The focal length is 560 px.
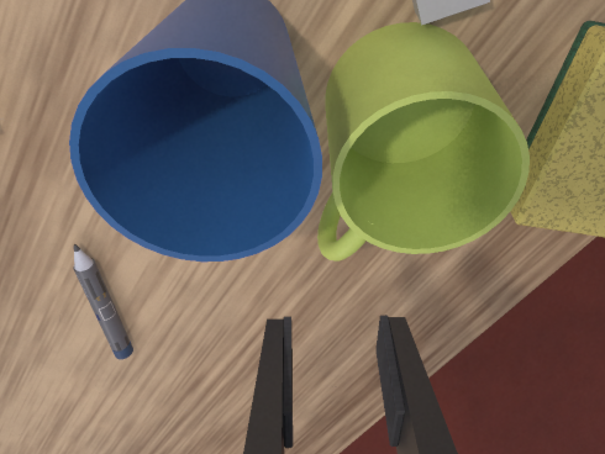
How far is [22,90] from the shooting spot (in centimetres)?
29.2

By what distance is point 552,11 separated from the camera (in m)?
0.27

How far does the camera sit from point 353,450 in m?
0.95

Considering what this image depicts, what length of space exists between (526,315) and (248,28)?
64.7 cm

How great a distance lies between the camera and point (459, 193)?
27.9cm

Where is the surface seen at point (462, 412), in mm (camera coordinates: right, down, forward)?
(214, 248, 767)

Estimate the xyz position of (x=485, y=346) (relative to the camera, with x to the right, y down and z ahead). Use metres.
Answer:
(0.250, 0.162, 0.779)

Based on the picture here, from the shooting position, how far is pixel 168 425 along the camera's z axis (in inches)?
19.11

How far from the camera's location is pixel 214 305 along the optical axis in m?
0.39

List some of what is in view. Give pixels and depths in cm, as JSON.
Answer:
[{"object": "cup", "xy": [201, 132], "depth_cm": 26.5}, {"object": "marker", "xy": [101, 304], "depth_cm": 37.4}, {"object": "mug", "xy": [416, 148], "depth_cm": 31.2}]

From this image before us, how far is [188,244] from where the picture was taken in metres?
0.21

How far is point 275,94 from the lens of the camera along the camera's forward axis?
0.27m
